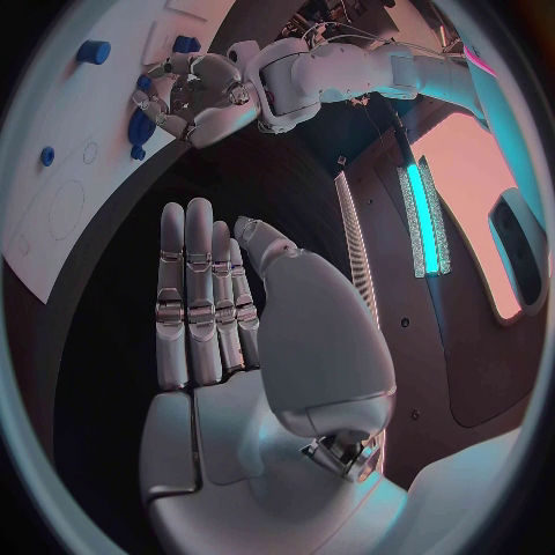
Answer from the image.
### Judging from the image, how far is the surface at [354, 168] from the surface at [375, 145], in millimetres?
About 580 millimetres, straight-line.

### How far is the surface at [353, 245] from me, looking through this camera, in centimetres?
About 218.9 centimetres.

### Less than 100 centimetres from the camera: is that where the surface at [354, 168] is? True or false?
False.

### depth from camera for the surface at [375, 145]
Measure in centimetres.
Its depth is about 218.5 centimetres.

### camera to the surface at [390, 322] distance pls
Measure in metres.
The surface at [390, 322] sits about 1.406 metres away.

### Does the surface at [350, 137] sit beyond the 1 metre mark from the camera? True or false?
True.

